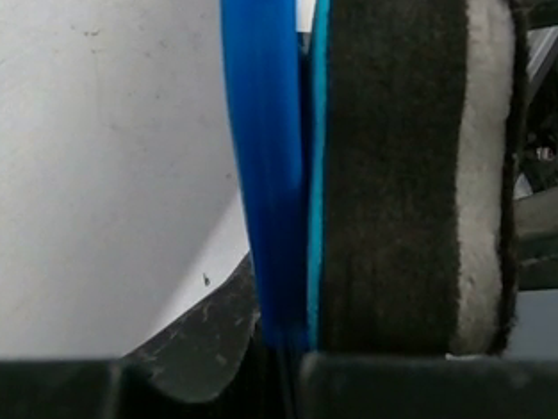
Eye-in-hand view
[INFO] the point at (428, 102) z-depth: 0.06 metres
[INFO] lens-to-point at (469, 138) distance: 0.06 metres
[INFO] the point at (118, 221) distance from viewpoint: 0.29 metres
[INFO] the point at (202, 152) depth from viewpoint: 0.32 metres
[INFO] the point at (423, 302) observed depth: 0.06 metres
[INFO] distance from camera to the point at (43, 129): 0.27 metres
